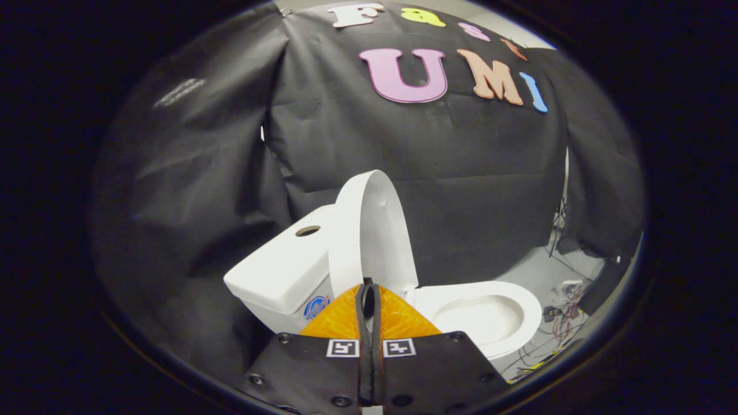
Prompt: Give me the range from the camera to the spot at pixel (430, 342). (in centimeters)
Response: 6.1

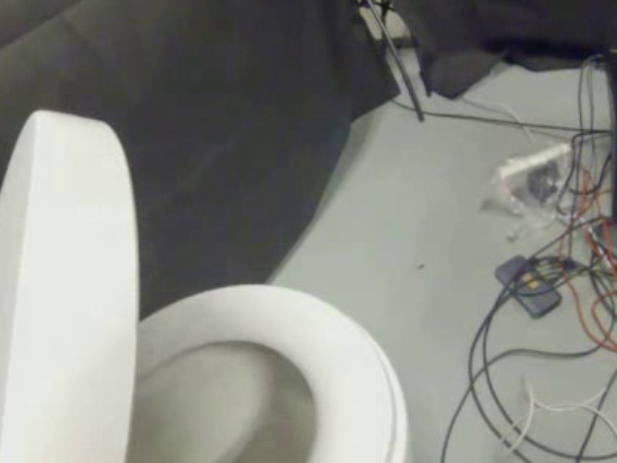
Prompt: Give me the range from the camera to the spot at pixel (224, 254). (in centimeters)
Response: 86.1

